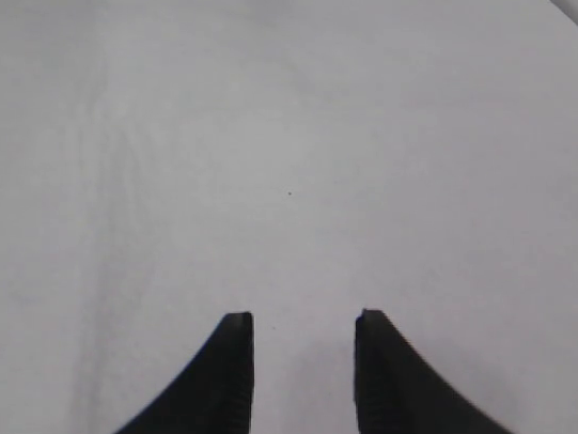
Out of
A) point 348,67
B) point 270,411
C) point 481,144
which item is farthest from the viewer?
point 348,67

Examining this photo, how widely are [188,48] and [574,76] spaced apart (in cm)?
30.7

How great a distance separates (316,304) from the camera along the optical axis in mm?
258

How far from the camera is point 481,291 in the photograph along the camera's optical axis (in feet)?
0.896

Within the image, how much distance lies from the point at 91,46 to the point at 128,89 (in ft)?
0.190

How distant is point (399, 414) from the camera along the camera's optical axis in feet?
0.262

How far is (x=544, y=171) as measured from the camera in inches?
13.35

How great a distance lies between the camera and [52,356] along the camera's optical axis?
0.751ft

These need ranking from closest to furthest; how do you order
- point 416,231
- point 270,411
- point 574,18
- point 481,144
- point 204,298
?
point 270,411
point 204,298
point 416,231
point 481,144
point 574,18

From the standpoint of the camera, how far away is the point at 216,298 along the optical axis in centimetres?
25.4

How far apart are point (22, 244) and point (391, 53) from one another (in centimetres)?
29.6

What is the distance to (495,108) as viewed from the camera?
0.378m

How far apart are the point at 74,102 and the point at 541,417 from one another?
311mm

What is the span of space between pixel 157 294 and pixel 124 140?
0.364 ft

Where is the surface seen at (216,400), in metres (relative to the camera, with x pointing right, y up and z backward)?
(-0.011, -0.028, -0.083)

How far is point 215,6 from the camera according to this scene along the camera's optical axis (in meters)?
0.430

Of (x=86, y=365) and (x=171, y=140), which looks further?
(x=171, y=140)

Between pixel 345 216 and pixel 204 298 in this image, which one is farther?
pixel 345 216

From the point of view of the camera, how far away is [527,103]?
15.23 inches

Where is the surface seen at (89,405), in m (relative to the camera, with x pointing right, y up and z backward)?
(-0.080, -0.075, -0.218)

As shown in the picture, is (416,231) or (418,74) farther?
(418,74)

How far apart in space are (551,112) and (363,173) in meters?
0.169

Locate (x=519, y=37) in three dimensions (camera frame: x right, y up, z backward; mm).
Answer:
(202, 157, -449)
